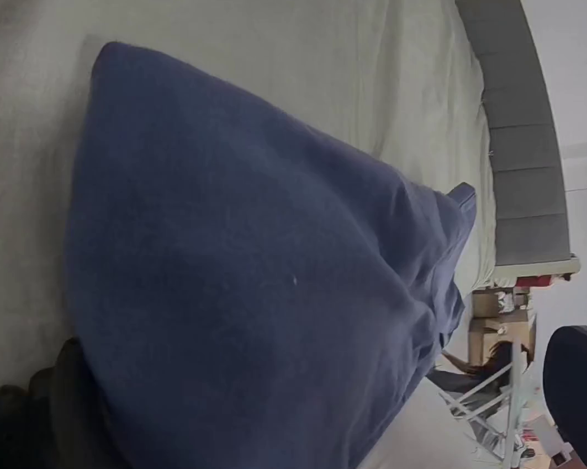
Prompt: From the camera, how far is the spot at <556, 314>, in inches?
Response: Close to 116.4 inches.

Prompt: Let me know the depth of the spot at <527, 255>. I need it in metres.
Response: Approximately 0.834 metres.

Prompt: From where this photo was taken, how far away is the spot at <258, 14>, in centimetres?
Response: It's about 11.0 centimetres away.

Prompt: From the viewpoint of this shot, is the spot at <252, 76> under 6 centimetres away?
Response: no

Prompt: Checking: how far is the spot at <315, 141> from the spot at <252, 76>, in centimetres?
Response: It's about 3.6 centimetres.

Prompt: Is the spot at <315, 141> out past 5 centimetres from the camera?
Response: yes

